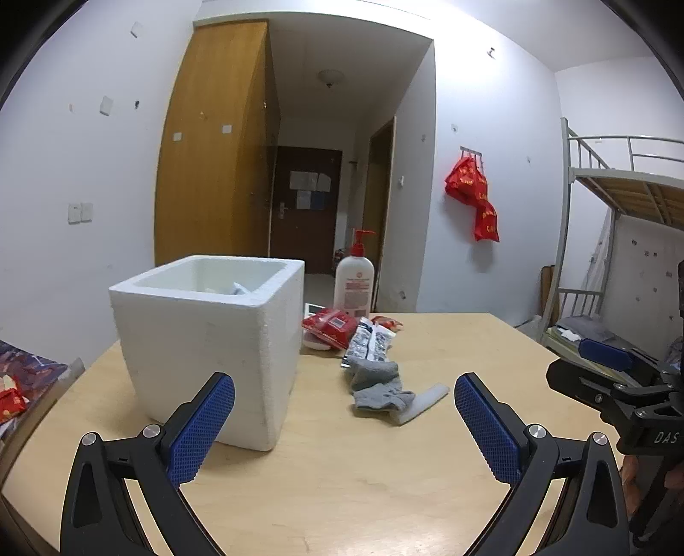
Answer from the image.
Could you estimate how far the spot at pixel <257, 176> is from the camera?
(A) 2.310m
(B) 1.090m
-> (A)
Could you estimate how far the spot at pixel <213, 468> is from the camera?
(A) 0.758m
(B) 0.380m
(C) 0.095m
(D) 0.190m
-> (D)
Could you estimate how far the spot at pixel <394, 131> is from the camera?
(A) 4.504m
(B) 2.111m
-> (B)
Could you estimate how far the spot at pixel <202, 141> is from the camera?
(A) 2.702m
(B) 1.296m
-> (B)
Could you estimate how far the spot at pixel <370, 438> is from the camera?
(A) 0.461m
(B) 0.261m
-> (B)
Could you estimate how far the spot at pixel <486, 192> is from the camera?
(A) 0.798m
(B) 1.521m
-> (B)
